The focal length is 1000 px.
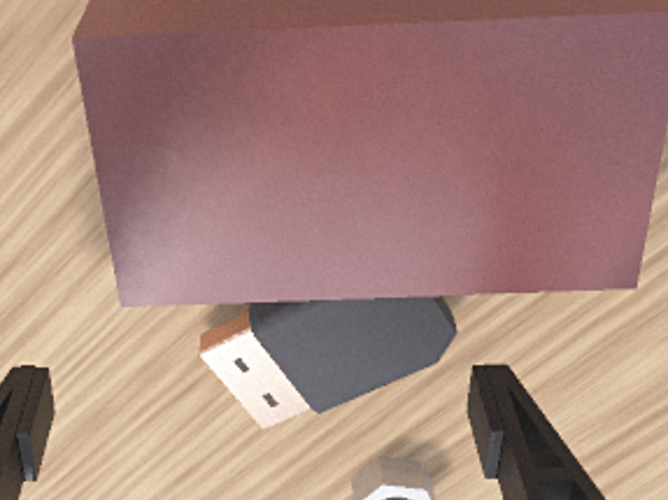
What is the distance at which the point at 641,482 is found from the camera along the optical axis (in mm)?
222

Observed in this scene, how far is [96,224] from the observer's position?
180 millimetres

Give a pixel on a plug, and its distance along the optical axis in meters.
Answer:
[324, 352], 0.186 meters

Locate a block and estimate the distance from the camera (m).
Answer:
(378,119), 0.135 m

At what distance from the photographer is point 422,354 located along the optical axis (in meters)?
0.19

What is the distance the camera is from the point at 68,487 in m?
0.22

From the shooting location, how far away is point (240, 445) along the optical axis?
0.695ft
